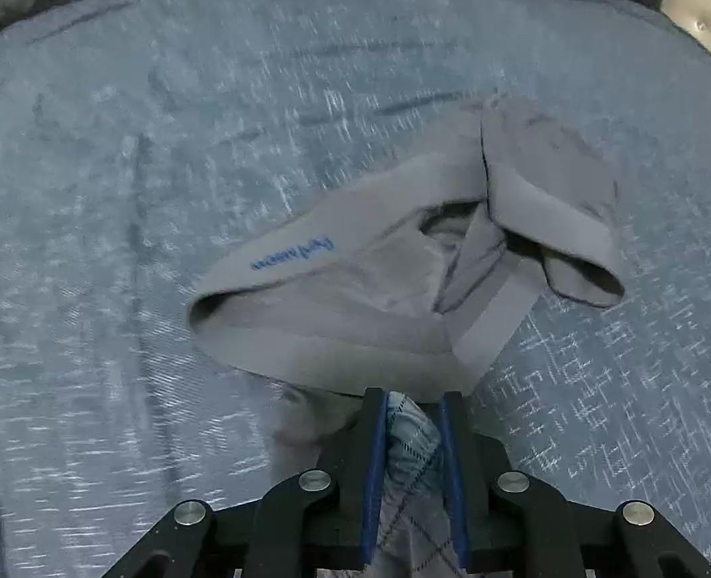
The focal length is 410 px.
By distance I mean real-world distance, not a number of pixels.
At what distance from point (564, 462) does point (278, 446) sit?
0.119 m

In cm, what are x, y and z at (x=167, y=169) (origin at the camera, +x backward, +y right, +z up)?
(-21.0, -10.8, 6.7)

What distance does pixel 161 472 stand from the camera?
135mm

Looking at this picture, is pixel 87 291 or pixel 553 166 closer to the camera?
pixel 87 291

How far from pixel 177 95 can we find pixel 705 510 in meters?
0.409

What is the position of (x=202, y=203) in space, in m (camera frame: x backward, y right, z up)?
(-0.199, -0.079, 0.043)

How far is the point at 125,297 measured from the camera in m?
0.170

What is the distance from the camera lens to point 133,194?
20.0 cm

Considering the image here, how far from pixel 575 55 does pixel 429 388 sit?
406 millimetres

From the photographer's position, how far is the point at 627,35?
0.401 m

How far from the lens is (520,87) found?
288 millimetres

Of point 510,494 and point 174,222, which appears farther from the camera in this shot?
point 174,222

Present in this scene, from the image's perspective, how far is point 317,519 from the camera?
2.76 inches

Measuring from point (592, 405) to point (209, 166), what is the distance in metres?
0.232

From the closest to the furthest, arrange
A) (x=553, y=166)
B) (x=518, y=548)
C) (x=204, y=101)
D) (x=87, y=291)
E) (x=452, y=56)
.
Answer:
(x=518, y=548), (x=87, y=291), (x=553, y=166), (x=204, y=101), (x=452, y=56)

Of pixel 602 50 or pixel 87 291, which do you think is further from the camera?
pixel 602 50

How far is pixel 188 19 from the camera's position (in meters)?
0.307

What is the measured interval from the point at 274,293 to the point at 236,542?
0.347 ft

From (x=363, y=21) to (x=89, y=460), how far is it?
0.379 metres

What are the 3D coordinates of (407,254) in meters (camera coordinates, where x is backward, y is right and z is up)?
(-0.158, 0.020, 0.013)

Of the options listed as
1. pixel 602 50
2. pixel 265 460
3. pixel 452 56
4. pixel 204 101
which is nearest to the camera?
pixel 265 460

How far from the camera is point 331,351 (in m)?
0.144

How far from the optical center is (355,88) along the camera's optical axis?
259 millimetres
